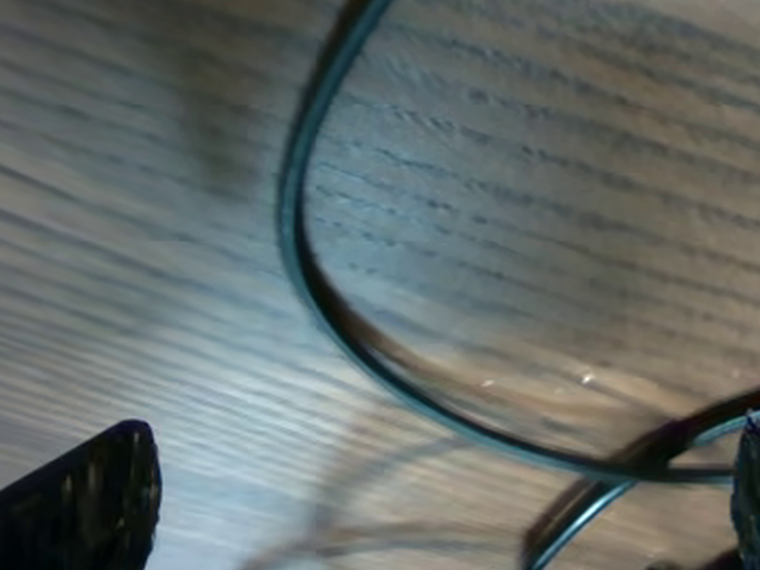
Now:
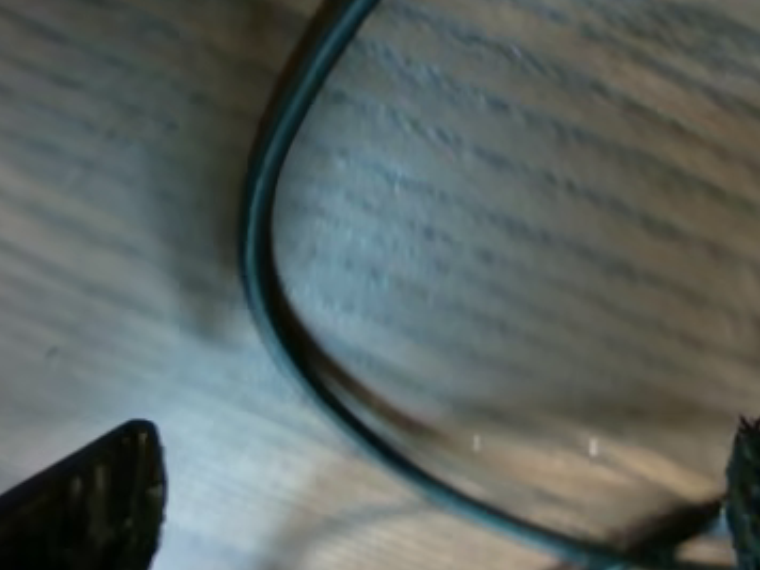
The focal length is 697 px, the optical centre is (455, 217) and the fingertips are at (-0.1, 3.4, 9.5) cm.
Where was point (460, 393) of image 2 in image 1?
[470, 338]
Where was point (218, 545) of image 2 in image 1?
[274, 494]
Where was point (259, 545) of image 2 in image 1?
[310, 491]
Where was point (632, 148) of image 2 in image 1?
[589, 119]
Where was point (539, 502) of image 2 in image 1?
[549, 429]
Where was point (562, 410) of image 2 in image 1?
[557, 346]
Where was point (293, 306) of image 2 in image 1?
[325, 275]
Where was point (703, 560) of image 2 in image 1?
[693, 465]
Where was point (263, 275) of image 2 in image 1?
[300, 251]
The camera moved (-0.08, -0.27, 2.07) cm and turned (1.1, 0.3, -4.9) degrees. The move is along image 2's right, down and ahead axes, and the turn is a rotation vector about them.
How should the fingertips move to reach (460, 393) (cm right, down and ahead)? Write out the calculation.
Same point in image 1: (470, 338)
Lens distortion: small
With the camera's turn undone = (470, 338) rotated by (-1.1, -0.3, 4.9) degrees = (455, 352)
Parallax in y = 352 - 393 = -41 px
Pixels from centre = 352 - 217 = 135 px
Depth = (focal length * move down - pixels from centre * move ahead) / parallax = (697 * (-0.27) - 135 * 2.07) / (-41) = (-188.19 - 279.45) / (-41) = -467.64 / (-41) = 11.4 cm
Right of the camera = (x - centre x) * depth / focal length = (460 - 455) * 11.4 / 697 = 0.1 cm
Down from the camera = (y - centre y) * depth / focal length = (393 - 217) * 11.4 / 697 = 2.9 cm
Offset = (right, down, depth) - fingertips = (0.1, 2.9, 11.4) - (-0.1, 3.4, 9.5) = (0.2, -0.5, 1.9) cm
If I closed now, would that point be between the fingertips? no
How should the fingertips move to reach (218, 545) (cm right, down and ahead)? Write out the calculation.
Same point in image 1: (274, 494)
Lens distortion: small
With the camera's turn undone = (274, 494) rotated by (-1.1, -0.3, 4.9) degrees = (245, 493)
Parallax in y = 493 - 545 = -52 px
Pixels from centre = 493 - 217 = 276 px
Depth = (focal length * move down - pixels from centre * move ahead) / parallax = (697 * (-0.27) - 276 * 2.07) / (-52) = (-188.19 - 571.32) / (-52) = -759.51 / (-52) = 14.6 cm
Right of the camera = (x - centre x) * depth / focal length = (218 - 455) * 14.6 / 697 = -5.0 cm
Down from the camera = (y - centre y) * depth / focal length = (545 - 217) * 14.6 / 697 = 6.9 cm
Offset = (right, down, depth) - fingertips = (-5.0, 6.9, 14.6) - (-0.1, 3.4, 9.5) = (-4.9, 3.5, 5.1) cm
If I closed now, would that point be between the fingertips? no
